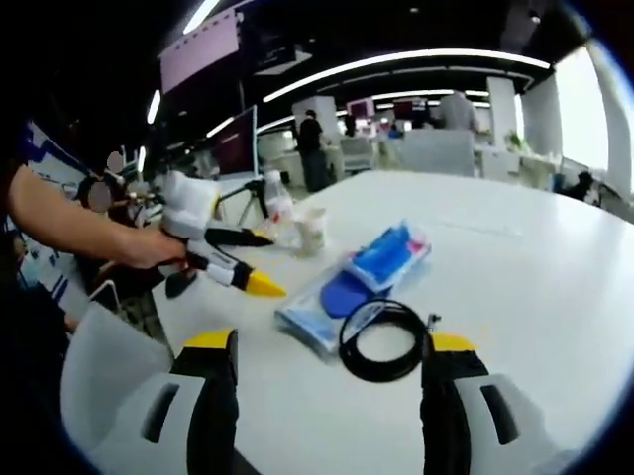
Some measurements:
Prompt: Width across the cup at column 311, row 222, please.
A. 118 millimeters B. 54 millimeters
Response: B

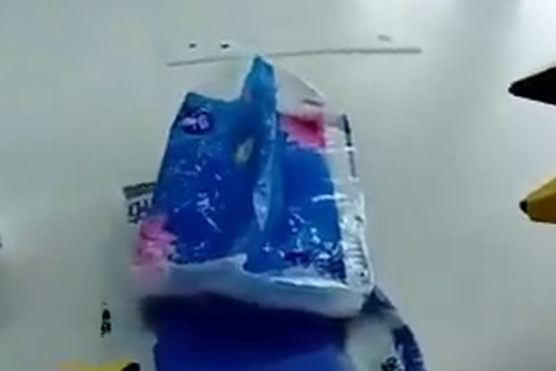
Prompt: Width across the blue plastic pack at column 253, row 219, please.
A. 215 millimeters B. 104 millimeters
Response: B

